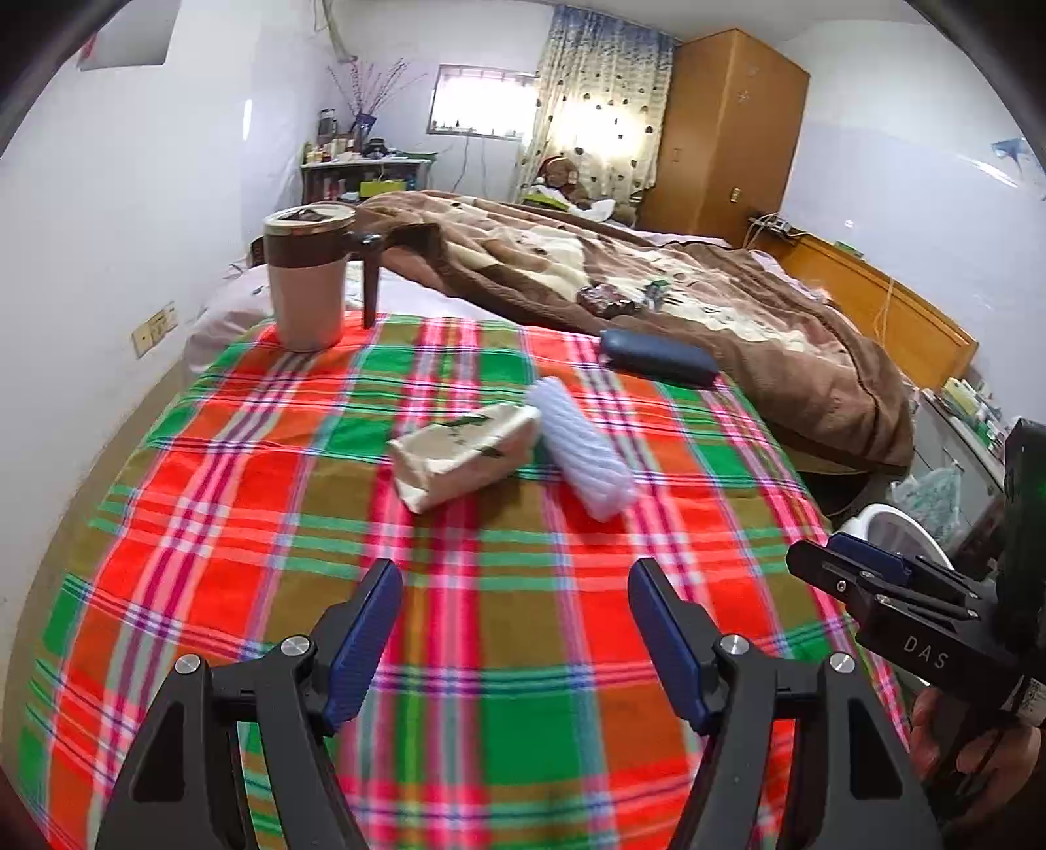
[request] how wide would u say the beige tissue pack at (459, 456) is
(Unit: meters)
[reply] About 0.046 meters across.
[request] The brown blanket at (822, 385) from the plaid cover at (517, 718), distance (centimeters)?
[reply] I get 91.7 centimeters.
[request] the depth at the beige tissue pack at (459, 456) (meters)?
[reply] Estimated at 0.216 meters.
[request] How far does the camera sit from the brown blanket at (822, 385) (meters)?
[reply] Close to 0.696 meters.
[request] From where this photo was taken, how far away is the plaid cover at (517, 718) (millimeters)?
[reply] 148 millimeters from the camera.
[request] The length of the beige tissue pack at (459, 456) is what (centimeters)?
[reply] around 9.3 centimeters
